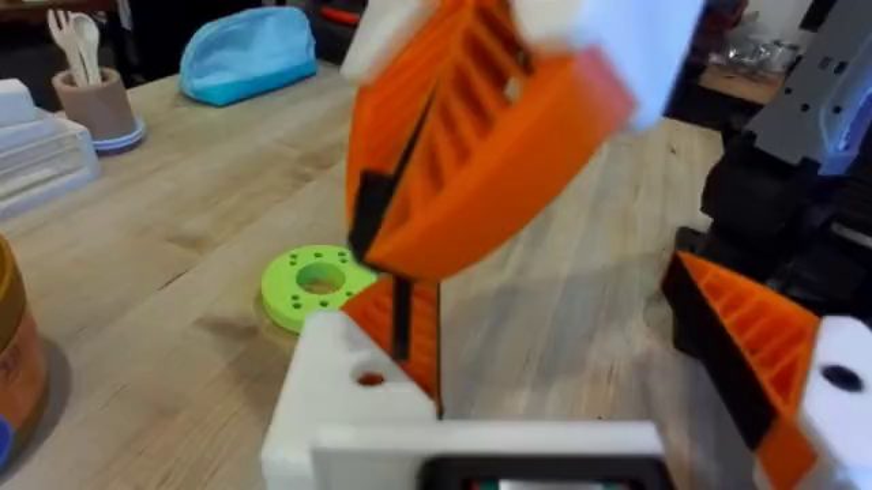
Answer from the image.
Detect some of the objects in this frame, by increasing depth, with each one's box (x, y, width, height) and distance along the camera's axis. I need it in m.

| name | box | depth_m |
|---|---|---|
| green round disc | [262, 245, 114, 88] | 0.392 |
| clear plastic box | [0, 113, 101, 106] | 0.448 |
| wooden fork | [46, 10, 43, 77] | 0.493 |
| brown cup | [52, 68, 84, 72] | 0.497 |
| blue white coaster | [93, 117, 53, 35] | 0.513 |
| light blue pouch | [180, 7, 136, 99] | 0.665 |

